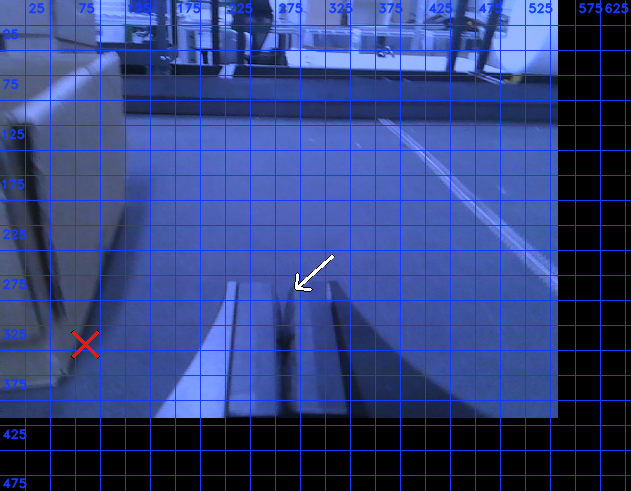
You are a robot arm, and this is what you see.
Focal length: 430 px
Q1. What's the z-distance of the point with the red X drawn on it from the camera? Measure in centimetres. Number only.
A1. 34.1

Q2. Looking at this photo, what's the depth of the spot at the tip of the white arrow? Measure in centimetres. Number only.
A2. 10.9

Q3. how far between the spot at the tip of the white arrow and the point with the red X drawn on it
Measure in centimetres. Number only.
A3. 29.5

